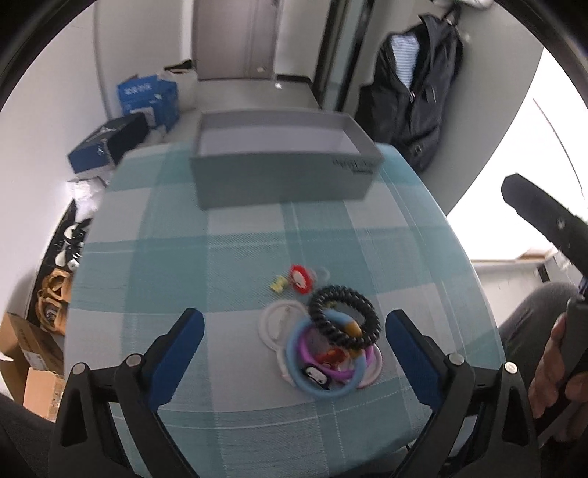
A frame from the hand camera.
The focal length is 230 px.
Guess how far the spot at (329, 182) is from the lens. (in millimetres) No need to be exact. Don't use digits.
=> Two hundred fourteen millimetres.
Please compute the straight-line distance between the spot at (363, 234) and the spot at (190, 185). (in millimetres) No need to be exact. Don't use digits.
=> One hundred ninety-two millimetres.
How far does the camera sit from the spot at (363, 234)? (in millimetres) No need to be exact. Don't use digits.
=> Two hundred twenty millimetres.
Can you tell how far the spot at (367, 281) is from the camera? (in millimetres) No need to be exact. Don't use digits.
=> One hundred ninety-two millimetres.
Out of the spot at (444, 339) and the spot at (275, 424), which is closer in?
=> The spot at (275, 424).
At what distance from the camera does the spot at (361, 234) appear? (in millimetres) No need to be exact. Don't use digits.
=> Two hundred twenty millimetres.
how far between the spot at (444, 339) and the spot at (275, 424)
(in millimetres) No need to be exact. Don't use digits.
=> One hundred sixty-four millimetres.
